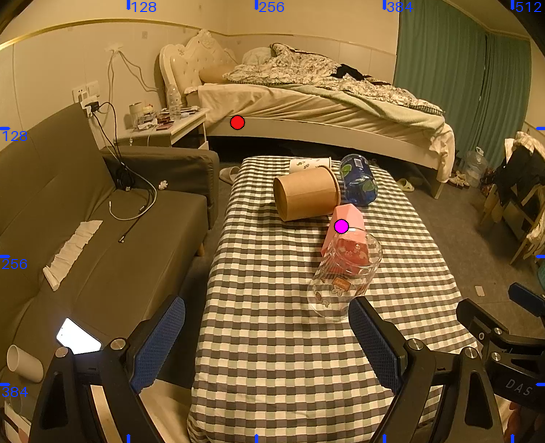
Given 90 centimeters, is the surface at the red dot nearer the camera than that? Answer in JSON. {"estimate": false}
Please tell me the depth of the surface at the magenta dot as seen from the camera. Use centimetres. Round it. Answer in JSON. {"estimate_cm": 29}
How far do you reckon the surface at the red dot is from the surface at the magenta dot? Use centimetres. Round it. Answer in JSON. {"estimate_cm": 131}
